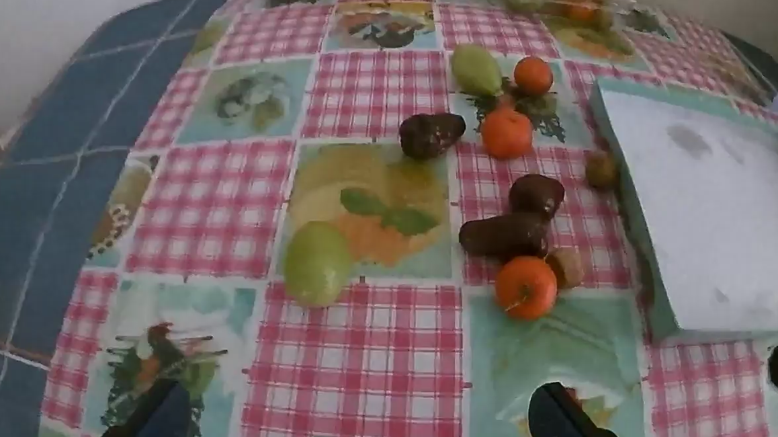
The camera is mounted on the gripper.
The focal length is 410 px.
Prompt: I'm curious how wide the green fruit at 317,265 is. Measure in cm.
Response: 4.0 cm

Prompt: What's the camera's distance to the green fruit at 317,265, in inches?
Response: 8.9 in

